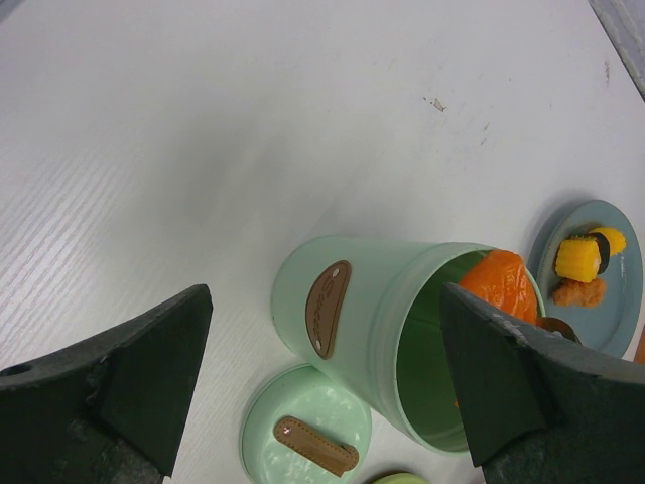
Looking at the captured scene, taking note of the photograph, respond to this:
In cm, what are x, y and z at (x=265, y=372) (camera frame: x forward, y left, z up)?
(30.1, 4.8, -10.1)

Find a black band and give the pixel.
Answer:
[603,252]

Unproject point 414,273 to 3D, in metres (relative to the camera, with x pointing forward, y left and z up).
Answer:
(0.181, -0.040, -0.015)

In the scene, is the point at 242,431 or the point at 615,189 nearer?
the point at 242,431

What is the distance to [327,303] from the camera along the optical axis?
0.729ft

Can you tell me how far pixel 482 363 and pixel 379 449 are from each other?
0.29 metres

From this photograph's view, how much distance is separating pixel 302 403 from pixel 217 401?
6.2 cm

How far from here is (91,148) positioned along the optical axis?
24.1 centimetres

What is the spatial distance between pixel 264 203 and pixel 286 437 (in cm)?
17.1

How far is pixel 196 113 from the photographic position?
269 mm

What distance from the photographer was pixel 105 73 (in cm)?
24.2

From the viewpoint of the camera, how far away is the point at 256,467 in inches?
11.03

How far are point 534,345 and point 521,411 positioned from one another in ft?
0.05

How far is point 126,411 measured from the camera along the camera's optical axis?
8.7 cm

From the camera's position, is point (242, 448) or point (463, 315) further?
point (242, 448)

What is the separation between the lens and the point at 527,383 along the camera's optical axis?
81 millimetres

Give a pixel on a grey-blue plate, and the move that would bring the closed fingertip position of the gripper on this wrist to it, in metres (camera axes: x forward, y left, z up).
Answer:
(605,318), offset (0.349, -0.357, -0.079)

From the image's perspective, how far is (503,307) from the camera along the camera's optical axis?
0.18 metres

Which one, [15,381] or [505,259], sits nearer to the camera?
[15,381]
